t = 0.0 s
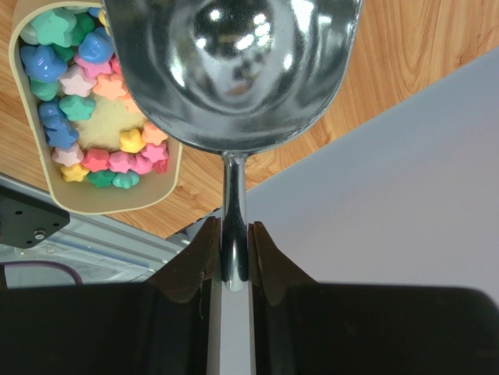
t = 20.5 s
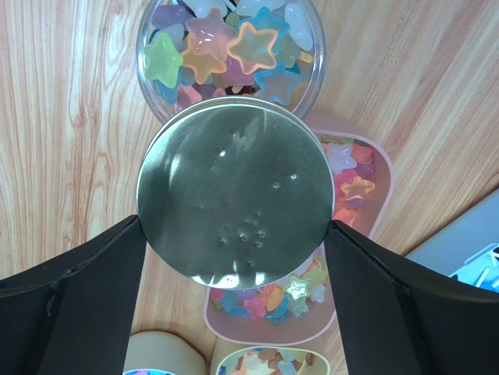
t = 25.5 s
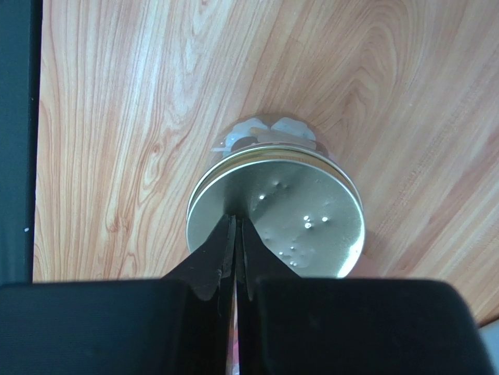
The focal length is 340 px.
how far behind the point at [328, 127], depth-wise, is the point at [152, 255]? approximately 5.4 centimeters
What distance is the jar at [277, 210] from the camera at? approximately 14.7 centimeters
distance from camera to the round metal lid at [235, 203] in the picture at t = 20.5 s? approximately 13.2 centimeters
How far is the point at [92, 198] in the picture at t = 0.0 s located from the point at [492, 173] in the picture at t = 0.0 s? approximately 43.6 centimeters
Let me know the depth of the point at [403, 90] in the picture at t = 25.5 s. approximately 18.7 centimeters
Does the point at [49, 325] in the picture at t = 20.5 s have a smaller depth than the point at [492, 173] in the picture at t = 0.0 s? yep
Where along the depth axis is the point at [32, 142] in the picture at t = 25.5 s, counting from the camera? approximately 20.9 centimeters
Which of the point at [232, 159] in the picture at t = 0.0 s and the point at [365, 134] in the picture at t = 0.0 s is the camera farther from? the point at [365, 134] in the picture at t = 0.0 s
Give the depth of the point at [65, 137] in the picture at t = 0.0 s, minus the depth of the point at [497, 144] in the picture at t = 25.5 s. 4.9 centimeters
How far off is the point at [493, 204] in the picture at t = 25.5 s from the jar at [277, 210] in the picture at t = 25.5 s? approximately 16.2 centimeters
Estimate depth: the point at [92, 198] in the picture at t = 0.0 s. approximately 30.0 centimeters
